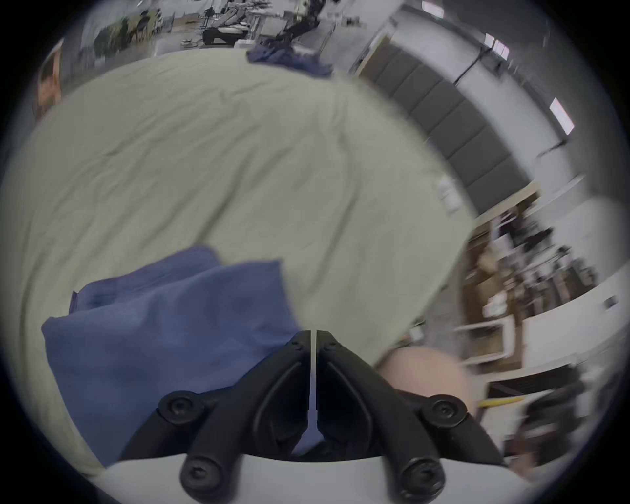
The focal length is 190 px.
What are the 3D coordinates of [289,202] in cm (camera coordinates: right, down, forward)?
(-3.0, -5.8, 20.8)

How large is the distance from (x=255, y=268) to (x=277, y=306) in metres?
0.04

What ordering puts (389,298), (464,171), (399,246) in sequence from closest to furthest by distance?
1. (389,298)
2. (399,246)
3. (464,171)

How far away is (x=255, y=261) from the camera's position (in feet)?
0.54

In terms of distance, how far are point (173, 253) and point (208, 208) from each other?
0.183ft

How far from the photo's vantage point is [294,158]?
240mm

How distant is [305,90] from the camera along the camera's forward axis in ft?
1.24

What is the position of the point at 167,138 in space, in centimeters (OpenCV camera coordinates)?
(-18.5, -14.3, 15.6)

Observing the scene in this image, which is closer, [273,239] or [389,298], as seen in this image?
[273,239]

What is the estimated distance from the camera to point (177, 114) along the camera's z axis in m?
0.17

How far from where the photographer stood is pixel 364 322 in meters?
0.20

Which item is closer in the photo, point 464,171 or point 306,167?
point 306,167

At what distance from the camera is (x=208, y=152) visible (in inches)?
7.04

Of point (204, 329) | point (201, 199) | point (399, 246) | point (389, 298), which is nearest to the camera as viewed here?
point (204, 329)

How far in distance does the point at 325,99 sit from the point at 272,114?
0.25 metres

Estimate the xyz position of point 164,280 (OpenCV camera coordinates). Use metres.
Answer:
(-0.124, 0.023, 0.121)

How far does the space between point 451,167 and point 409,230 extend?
0.70 meters

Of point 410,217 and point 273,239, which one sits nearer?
point 273,239

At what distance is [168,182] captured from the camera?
14.5cm

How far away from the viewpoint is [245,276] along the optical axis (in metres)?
0.15

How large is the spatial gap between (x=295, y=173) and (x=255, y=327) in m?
0.19

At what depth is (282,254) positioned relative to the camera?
7.13 inches

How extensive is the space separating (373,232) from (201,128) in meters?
0.29
